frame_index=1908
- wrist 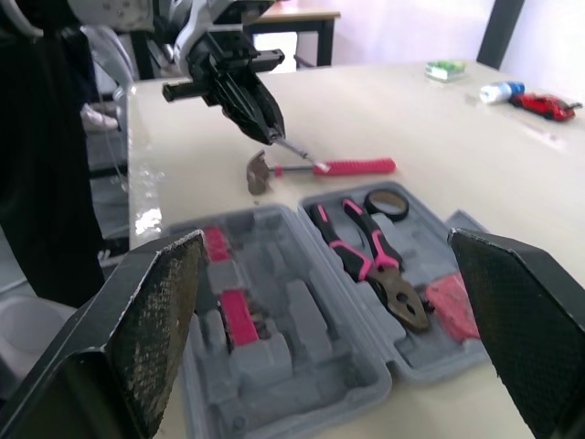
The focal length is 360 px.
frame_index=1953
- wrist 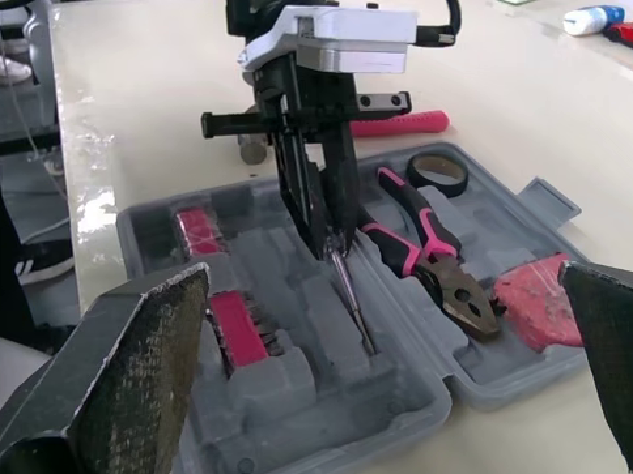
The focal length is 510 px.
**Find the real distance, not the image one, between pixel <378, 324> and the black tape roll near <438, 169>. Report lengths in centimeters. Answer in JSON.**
{"answer_cm": 15.5}

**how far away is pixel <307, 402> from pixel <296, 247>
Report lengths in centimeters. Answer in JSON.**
{"answer_cm": 10.3}

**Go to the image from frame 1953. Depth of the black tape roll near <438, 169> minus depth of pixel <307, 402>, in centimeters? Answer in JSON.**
{"answer_cm": 13.5}

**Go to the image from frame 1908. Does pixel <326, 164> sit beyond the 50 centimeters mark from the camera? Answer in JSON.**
{"answer": false}

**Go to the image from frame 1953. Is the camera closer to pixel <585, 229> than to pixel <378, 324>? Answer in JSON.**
{"answer": false}

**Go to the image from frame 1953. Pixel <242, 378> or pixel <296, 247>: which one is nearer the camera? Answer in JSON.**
{"answer": "pixel <242, 378>"}

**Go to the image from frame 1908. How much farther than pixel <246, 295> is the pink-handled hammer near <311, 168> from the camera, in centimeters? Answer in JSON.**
{"answer_cm": 16.3}

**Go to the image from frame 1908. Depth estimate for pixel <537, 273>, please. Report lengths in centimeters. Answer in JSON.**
{"answer_cm": 6.7}

